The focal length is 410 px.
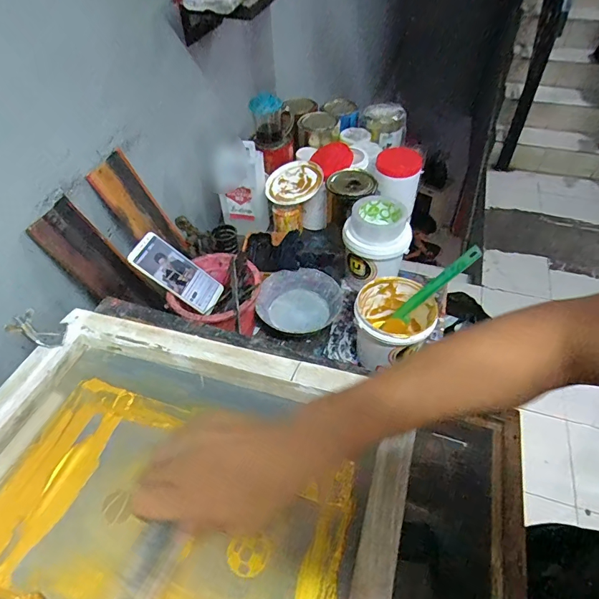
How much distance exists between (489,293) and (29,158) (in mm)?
1866

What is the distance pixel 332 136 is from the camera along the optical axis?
3.475ft

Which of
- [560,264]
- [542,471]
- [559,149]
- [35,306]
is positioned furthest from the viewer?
[559,149]

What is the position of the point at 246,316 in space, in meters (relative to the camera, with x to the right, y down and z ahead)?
(-0.094, 0.030, 0.725)

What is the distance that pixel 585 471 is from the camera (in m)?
1.319

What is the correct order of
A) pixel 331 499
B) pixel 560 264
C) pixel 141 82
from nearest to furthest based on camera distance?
pixel 331 499
pixel 141 82
pixel 560 264

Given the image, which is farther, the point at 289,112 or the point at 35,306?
the point at 289,112

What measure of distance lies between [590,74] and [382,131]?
1.908m

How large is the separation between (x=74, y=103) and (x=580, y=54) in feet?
8.570

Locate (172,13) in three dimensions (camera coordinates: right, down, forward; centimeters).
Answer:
(-24.3, -54.8, 78.0)

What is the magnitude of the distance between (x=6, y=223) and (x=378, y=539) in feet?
2.062

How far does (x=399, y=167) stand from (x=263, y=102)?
341 millimetres

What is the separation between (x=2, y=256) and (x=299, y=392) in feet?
1.575

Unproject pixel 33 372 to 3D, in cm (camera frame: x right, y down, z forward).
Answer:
(-31.7, 8.7, 48.5)

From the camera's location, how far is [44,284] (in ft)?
2.090

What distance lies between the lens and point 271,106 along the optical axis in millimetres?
915

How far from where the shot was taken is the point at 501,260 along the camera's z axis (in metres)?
1.959

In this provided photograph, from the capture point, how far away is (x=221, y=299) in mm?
698

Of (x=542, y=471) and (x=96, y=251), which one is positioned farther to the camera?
(x=542, y=471)

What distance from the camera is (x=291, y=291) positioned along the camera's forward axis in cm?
80.1

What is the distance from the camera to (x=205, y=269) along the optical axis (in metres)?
0.739

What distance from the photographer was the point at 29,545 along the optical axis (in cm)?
38.8
